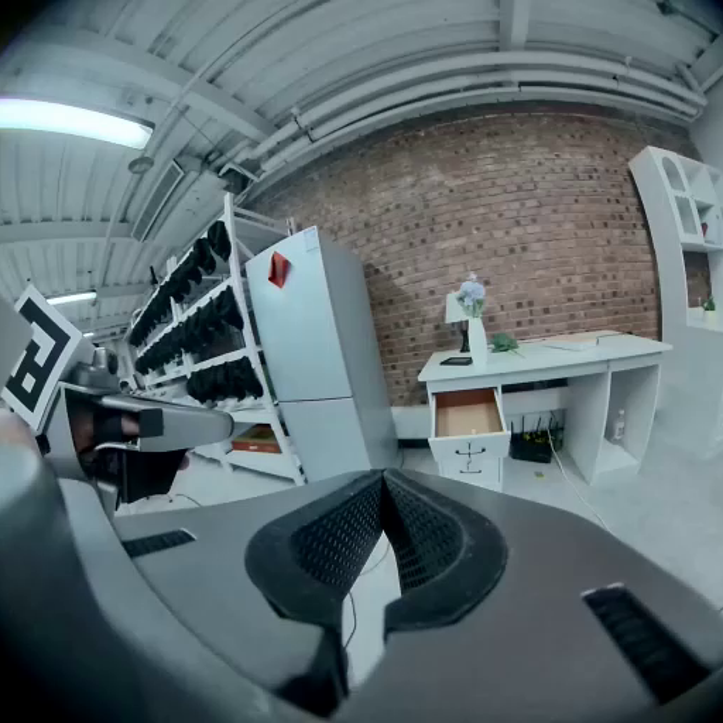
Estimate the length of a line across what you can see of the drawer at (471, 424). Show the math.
Physical span ≈ 32.5 cm
Edge pixels: (432, 429), (503, 421)
Apparent span = √((503 - 432)² + (429 - 421)²) = 71 px
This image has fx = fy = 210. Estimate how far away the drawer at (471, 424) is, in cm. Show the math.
Distance = focal length · physical span / apparent span = 210 · 32.5 / 71 = 96.1 cm
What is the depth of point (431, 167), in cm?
115.6
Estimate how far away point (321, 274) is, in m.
0.914
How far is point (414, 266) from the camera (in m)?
1.368
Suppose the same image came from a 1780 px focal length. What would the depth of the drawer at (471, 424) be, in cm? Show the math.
Distance = focal length · physical span / apparent span = 1780 · 32.5 / 71 = 814.8 cm
